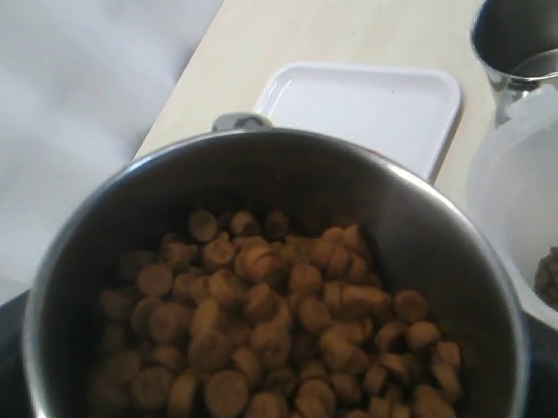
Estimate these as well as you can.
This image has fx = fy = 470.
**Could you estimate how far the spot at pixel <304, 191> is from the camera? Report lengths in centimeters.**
roughly 10.6 cm

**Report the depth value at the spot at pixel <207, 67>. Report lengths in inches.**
roughly 21.4 in

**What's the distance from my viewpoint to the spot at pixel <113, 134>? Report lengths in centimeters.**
roughly 52.8 cm

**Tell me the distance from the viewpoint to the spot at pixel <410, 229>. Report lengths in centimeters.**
roughly 9.6 cm

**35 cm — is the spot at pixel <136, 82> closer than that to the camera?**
no

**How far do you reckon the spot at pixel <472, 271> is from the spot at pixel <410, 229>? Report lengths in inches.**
roughly 0.6 in

